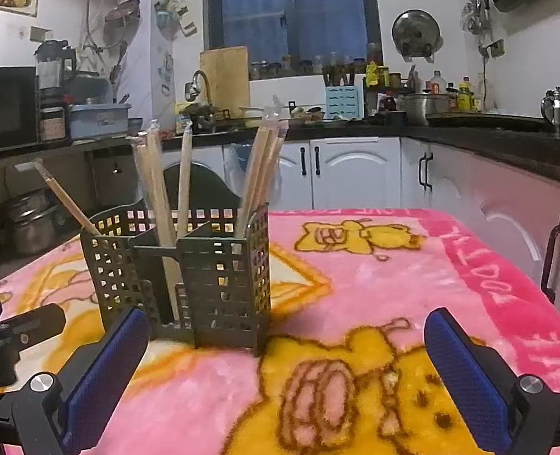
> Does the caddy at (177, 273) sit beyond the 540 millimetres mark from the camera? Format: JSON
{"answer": false}
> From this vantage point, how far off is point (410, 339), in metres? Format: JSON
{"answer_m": 0.285}
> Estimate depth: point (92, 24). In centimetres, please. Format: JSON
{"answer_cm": 150.3}
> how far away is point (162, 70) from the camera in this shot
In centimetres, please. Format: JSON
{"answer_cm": 191.2}
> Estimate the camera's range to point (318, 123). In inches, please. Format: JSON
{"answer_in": 64.4}
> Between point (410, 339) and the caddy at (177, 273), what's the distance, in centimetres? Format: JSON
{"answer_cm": 22.3}
